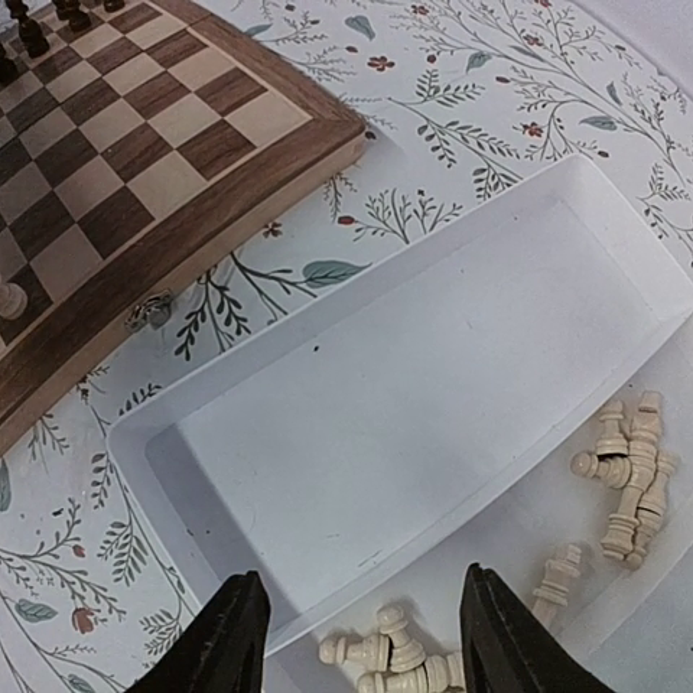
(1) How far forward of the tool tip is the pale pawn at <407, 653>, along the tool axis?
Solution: 3.7 cm
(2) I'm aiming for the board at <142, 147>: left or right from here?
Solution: Left
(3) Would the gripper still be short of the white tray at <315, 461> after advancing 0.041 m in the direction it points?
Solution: Yes
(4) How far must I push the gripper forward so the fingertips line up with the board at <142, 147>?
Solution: 18.2 cm
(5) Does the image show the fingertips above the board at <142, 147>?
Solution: No
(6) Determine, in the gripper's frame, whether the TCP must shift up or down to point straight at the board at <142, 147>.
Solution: Up
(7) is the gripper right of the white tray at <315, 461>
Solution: Yes
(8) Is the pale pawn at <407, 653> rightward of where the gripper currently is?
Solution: Yes
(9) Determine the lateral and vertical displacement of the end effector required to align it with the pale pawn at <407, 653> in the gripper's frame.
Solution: Right: 2.0 cm, then down: 9.5 cm
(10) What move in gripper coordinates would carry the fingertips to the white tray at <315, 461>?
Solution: Left: 1.7 cm, then down: 4.5 cm, then forward: 10.1 cm
